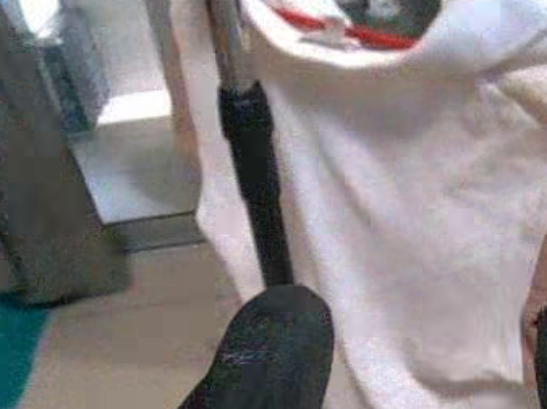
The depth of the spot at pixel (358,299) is 45.2 centimeters.
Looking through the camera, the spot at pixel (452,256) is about 37.2 centimeters away.
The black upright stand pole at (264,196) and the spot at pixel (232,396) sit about 32.6 centimeters from each other.
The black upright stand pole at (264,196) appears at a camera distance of 39.6 centimeters.
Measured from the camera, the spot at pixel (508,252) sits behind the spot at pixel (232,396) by 26.1 centimeters.
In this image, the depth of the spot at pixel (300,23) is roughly 38.1 centimeters.
